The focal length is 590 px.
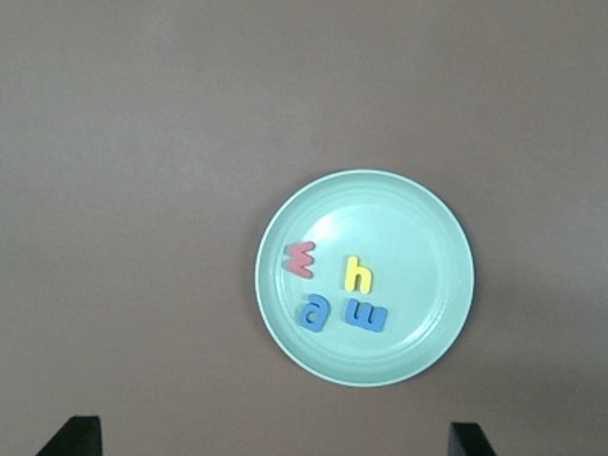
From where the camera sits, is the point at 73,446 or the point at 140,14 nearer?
the point at 73,446

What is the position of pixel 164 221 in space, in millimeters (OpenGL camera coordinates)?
(-137, 7, -583)

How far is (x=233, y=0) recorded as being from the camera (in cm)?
57.6

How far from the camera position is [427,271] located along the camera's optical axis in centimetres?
55.2

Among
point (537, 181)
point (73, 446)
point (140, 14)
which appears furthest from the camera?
point (140, 14)

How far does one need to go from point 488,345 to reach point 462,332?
2.7cm

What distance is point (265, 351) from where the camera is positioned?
1.885ft

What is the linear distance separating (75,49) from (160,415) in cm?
37.5

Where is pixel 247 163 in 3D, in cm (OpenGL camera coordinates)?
(-5.5, 6.3, -57.5)

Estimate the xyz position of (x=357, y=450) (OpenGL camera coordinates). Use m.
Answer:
(0.052, -0.215, -0.566)

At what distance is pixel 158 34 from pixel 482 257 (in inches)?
15.07

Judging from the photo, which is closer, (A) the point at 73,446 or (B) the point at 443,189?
(A) the point at 73,446

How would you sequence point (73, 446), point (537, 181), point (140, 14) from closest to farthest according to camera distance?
1. point (73, 446)
2. point (537, 181)
3. point (140, 14)

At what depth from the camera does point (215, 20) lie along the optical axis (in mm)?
578

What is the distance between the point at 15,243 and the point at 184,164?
7.56 inches

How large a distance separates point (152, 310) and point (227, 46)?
10.63 inches

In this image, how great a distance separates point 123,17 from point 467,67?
0.340m

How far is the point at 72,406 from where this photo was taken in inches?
23.39

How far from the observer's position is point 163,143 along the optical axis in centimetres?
58.3

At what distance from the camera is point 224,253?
0.578 m

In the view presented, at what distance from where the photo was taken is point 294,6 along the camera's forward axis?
0.570m

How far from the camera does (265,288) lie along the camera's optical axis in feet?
1.817

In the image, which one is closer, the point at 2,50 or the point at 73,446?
the point at 73,446
